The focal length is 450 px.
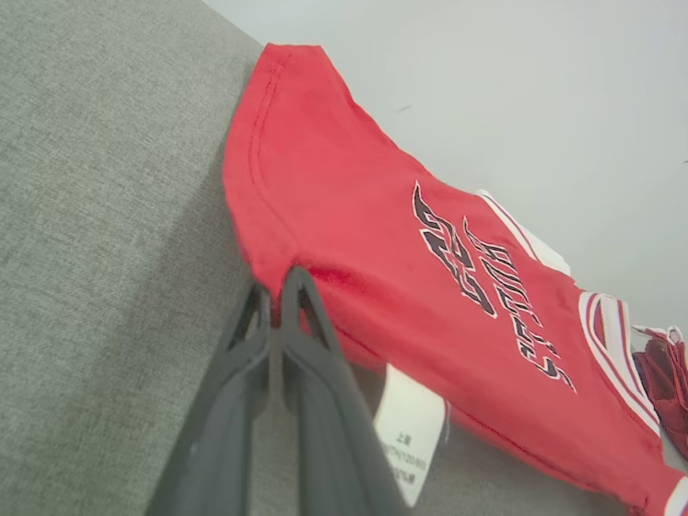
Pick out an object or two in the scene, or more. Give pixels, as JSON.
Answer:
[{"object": "white label", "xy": [413, 435]}]

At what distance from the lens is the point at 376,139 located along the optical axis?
34.4 cm

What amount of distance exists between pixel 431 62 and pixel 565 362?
40.6 centimetres

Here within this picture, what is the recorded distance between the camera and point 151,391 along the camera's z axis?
0.136 meters

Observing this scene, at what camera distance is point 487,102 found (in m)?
0.635

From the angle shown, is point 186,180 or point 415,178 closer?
point 186,180

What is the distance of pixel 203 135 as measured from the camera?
8.67 inches

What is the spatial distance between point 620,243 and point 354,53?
56.5 centimetres

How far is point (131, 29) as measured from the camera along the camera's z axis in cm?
23.7

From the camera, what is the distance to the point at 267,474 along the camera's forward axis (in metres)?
0.148

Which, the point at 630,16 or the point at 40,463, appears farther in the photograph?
the point at 630,16

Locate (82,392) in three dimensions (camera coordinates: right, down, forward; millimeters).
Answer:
(-78, 40, 121)

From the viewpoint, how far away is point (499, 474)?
240mm

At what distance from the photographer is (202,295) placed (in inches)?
6.58

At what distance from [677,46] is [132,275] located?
72.3cm

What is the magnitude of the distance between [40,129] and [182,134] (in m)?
0.069

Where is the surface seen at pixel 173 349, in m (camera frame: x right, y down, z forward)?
(-0.059, 0.032, 0.148)
